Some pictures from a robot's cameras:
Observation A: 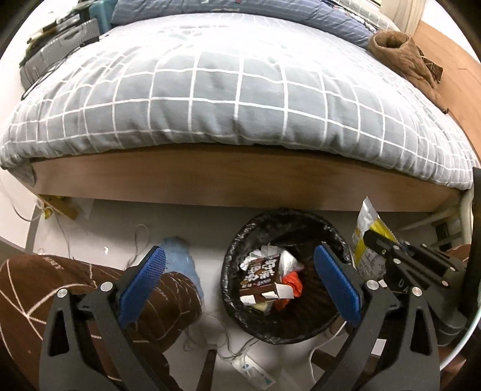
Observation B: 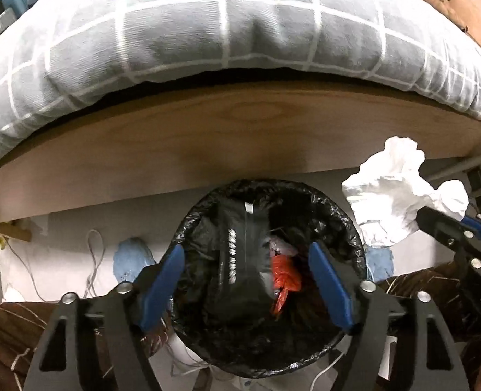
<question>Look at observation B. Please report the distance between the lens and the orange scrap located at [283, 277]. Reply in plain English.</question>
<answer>The orange scrap located at [283, 277] has a depth from the camera of 42.0 centimeters.</answer>
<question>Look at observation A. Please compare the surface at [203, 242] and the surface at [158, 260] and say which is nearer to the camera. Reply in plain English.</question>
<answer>Measured from the camera, the closer of the surface at [203, 242] and the surface at [158, 260] is the surface at [158, 260].</answer>
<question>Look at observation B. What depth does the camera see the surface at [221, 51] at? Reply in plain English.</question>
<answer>Along the camera's viewing axis, the surface at [221, 51] is 8.3 centimeters out.</answer>
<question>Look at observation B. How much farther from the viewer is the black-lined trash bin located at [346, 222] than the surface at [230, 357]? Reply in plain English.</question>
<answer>Relative to the camera, the black-lined trash bin located at [346, 222] is deeper than the surface at [230, 357] by 5.2 centimeters.</answer>
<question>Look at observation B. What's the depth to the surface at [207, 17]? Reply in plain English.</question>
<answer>From the lens, the surface at [207, 17] is about 6.9 centimeters away.</answer>
